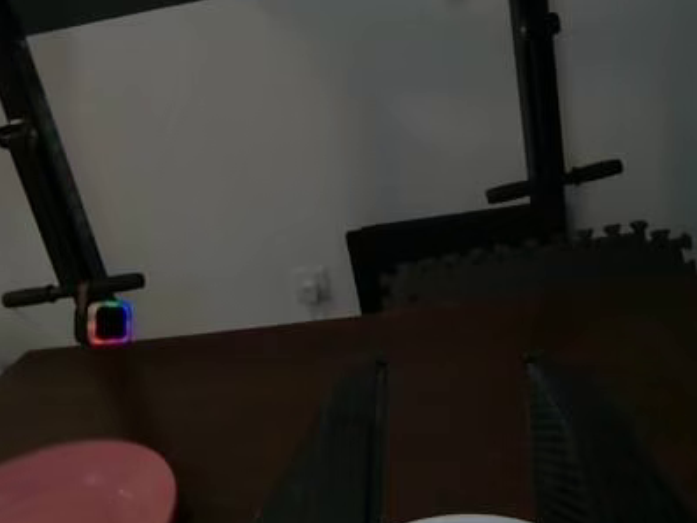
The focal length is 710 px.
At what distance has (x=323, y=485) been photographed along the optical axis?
7.6 centimetres

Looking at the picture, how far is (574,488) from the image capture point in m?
0.079

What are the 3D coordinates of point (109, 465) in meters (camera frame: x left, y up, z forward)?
(0.171, -0.148, 0.503)

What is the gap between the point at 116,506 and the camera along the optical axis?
0.473 m

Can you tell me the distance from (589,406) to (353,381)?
3.1cm

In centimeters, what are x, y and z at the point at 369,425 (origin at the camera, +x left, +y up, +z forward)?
(-0.3, -2.0, 8.5)

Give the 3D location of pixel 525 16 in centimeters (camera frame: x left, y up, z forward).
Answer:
(-28.4, 39.0, 111.0)

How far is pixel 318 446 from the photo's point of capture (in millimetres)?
81

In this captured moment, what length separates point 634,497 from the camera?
0.241 ft

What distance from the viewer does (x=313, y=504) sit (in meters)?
0.073

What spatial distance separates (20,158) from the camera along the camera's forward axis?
4.037ft

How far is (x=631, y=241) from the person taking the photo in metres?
1.208

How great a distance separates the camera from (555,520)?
0.281 feet
